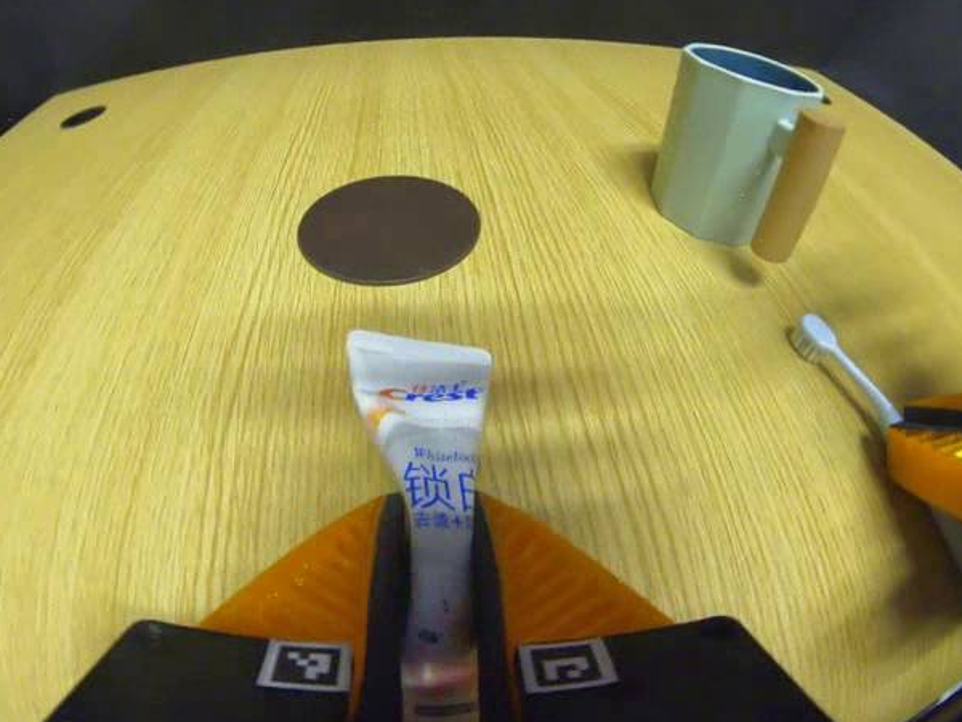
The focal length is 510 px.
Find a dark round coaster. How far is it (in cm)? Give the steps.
Pixel: (387, 231)
Edges: (299, 231), (478, 231)
Size in the image = 478 - 299 = 179 px
Real size ≈ 10.2 cm
Depth = focal length · real size / size in the image = 510 · 10.2 / 179 = 29.1 cm
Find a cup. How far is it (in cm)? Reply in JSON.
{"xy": [749, 135], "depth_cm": 21.7}
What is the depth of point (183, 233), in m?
0.293
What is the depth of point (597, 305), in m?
0.239
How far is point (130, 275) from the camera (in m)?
0.267
